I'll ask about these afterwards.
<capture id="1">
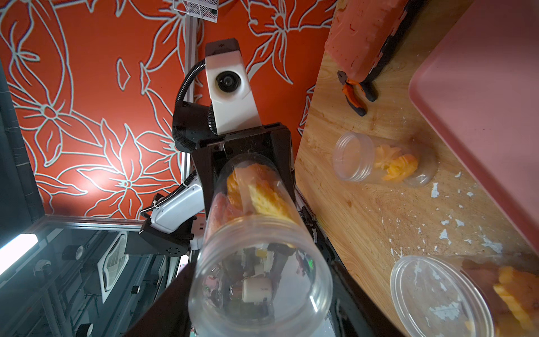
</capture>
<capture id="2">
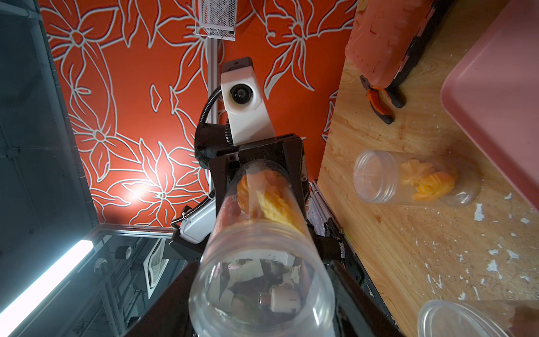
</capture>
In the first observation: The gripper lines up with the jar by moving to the right.
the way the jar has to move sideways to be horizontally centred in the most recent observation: left.
